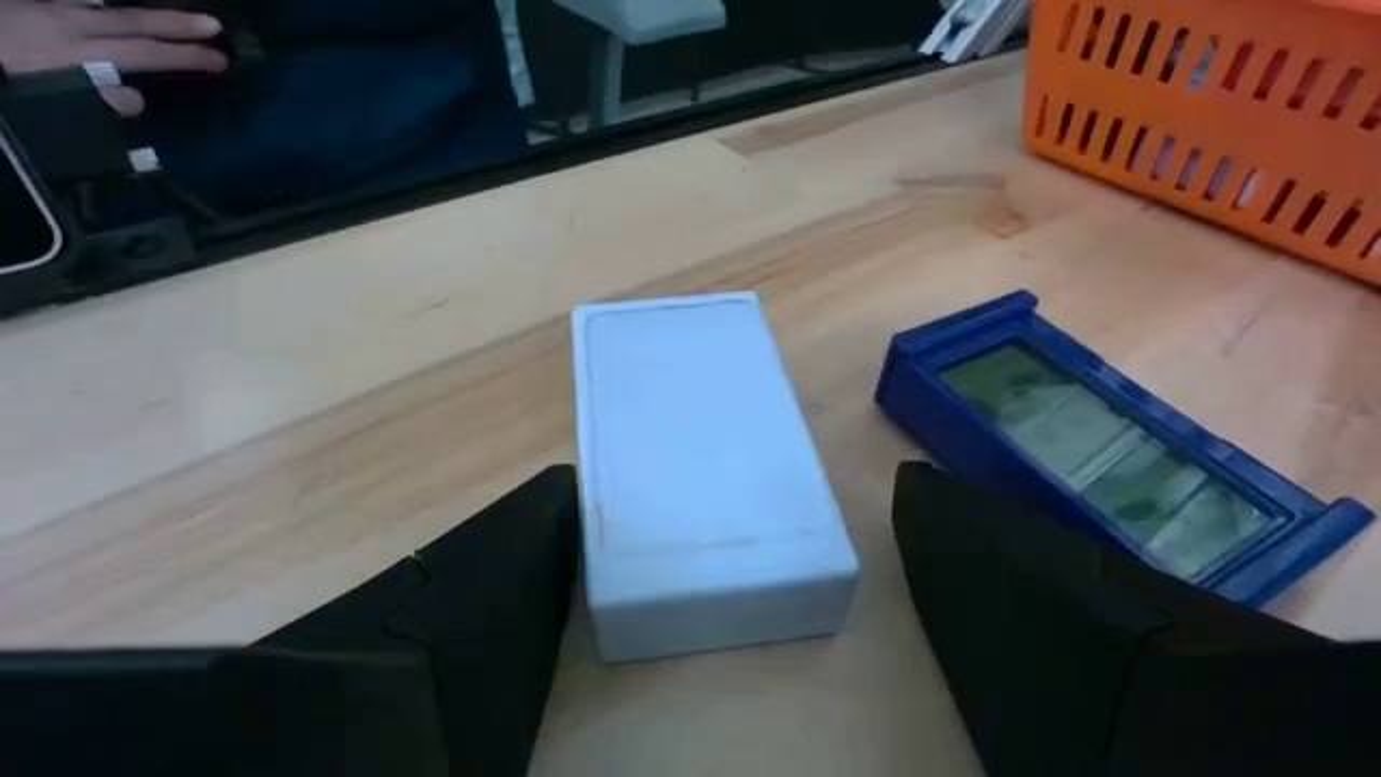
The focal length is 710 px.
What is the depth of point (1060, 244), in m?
0.178
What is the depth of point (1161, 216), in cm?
18.8
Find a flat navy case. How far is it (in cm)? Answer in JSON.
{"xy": [1112, 441], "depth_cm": 10.8}
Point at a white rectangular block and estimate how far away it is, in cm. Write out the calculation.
Position in the image: (702, 475)
Edge pixels: (579, 485), (820, 464)
Span in the image = √((820 - 579)² + (485 - 464)²) = 242 px
Actual span ≈ 3.3 cm
Depth = focal length × actual span / span in the image = 710 × 3.3 / 242 = 9.7 cm
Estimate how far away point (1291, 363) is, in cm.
14.3
